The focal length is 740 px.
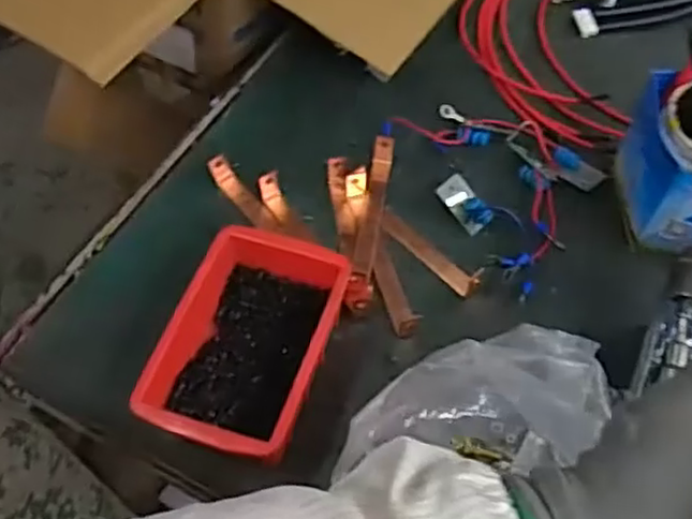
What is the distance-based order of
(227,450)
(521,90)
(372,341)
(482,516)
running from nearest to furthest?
(482,516)
(227,450)
(372,341)
(521,90)

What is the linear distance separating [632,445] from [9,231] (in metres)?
1.44

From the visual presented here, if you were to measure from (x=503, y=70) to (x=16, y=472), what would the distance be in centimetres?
100.5

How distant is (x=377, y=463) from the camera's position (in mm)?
371

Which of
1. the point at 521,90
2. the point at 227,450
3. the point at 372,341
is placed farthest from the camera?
the point at 521,90

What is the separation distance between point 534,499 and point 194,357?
0.907ft

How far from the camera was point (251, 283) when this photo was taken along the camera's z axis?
0.53 meters

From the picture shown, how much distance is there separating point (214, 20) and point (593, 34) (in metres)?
0.35

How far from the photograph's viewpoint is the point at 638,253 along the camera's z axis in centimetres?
56.7

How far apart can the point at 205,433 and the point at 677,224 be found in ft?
1.16

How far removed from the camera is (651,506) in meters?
0.29

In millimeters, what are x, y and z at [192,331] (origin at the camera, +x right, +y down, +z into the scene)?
(-102, 48, 500)

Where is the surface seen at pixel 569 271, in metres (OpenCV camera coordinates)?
(0.170, 0.009, 0.559)

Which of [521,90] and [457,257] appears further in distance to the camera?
[521,90]

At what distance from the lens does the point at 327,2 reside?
2.091 ft

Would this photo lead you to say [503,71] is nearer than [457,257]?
No

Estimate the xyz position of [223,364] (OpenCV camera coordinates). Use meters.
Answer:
(-0.083, 0.071, 0.510)

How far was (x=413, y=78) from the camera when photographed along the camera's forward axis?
64.7 centimetres

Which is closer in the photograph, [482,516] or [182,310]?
[482,516]

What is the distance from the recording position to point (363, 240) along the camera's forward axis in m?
0.57

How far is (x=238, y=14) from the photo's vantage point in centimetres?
65.9

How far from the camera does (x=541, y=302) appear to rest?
0.54m

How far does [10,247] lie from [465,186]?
1.09 m
